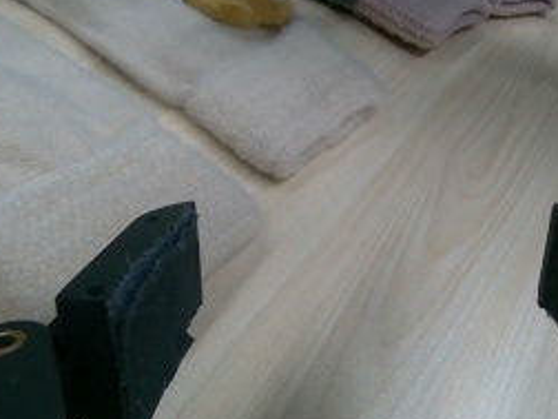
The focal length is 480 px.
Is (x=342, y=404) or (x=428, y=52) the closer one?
(x=342, y=404)

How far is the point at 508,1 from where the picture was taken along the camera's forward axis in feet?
0.947

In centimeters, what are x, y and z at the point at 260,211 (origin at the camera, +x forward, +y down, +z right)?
(16.5, 0.1, -0.6)

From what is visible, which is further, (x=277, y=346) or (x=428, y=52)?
(x=428, y=52)

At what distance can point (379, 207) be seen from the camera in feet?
0.612

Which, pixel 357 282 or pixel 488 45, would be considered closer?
pixel 357 282

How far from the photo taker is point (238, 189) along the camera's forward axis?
0.165 meters

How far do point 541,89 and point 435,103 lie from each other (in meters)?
0.078

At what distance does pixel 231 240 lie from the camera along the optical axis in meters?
0.157

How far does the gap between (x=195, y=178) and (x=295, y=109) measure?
0.052 metres

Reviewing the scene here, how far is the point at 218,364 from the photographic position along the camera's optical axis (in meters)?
0.141

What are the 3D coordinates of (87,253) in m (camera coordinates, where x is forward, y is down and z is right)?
(0.133, 0.012, -0.050)

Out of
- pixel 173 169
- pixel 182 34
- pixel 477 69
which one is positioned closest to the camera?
pixel 173 169

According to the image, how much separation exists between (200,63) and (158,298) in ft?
0.460

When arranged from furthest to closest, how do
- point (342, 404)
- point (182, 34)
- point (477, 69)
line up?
point (477, 69) → point (182, 34) → point (342, 404)

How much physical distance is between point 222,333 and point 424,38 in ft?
0.601

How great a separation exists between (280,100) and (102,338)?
5.47 inches

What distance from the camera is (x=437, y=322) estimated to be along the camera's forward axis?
0.161 meters

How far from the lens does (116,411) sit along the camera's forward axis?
0.223ft

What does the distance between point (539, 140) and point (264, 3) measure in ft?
0.496

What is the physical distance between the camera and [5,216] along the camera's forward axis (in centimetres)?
13.3

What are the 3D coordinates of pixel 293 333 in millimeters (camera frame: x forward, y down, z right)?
(150, 38, 5)

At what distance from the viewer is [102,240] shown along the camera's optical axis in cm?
13.7
